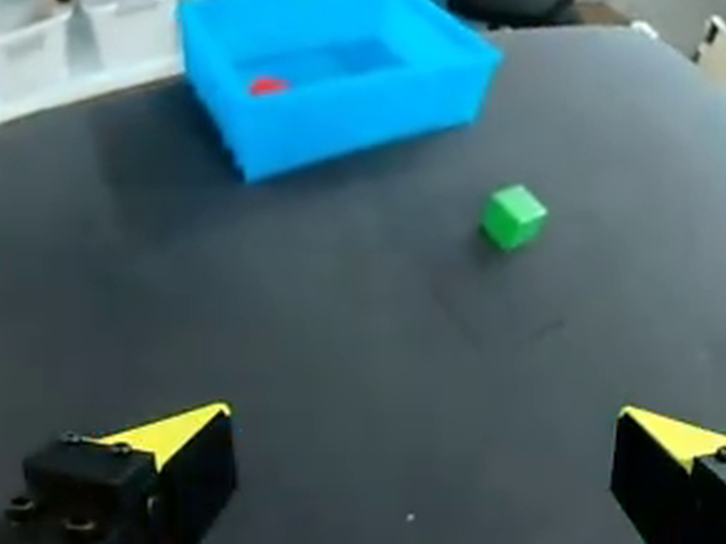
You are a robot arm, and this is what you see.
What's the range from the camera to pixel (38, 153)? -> 35.1cm.
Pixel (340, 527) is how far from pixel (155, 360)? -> 13.0cm.
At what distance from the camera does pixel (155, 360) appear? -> 27.2cm.
